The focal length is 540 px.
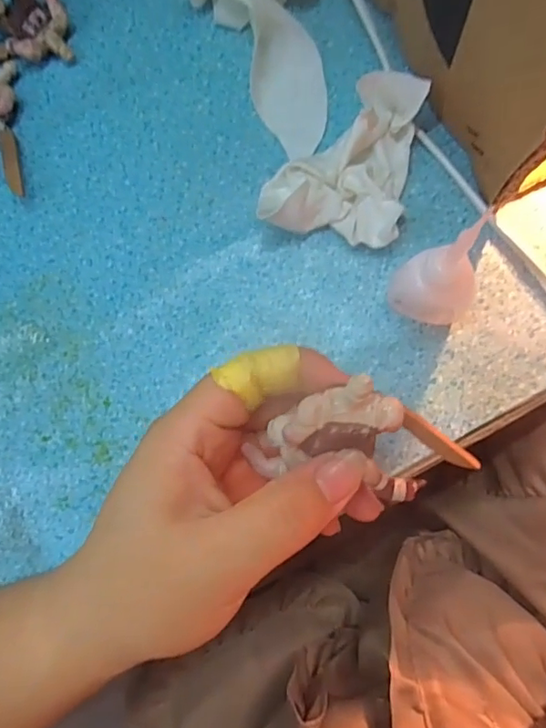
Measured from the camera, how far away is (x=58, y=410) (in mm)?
272

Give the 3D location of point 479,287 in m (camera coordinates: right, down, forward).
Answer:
(0.098, -0.036, 0.256)

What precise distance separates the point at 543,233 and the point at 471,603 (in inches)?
9.45

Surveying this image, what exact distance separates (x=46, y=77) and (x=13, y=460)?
206mm

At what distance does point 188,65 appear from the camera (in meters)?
0.284

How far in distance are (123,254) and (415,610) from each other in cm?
28.3

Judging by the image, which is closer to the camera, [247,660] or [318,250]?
[318,250]

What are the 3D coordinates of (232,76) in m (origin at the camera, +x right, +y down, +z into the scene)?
(-0.021, -0.151, 0.281)

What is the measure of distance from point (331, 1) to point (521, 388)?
8.66 inches

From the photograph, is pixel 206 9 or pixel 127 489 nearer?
pixel 127 489

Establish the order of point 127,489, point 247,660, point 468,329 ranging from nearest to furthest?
1. point 127,489
2. point 468,329
3. point 247,660

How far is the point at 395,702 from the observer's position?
0.298 meters

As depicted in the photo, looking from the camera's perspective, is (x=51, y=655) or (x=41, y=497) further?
(x=41, y=497)

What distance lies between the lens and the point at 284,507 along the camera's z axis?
16.2 centimetres

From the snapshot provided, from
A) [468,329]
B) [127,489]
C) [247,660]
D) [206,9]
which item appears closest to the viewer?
[127,489]

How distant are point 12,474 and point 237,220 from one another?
171mm

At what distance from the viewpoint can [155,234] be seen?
27.6 centimetres

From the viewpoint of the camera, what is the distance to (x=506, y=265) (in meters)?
0.256

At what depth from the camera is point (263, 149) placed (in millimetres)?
275

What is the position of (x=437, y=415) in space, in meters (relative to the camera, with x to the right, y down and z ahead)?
(0.077, 0.024, 0.253)

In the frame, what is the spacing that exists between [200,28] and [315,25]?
6.1cm

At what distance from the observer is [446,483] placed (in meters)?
0.430

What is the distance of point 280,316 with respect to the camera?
26.6 cm
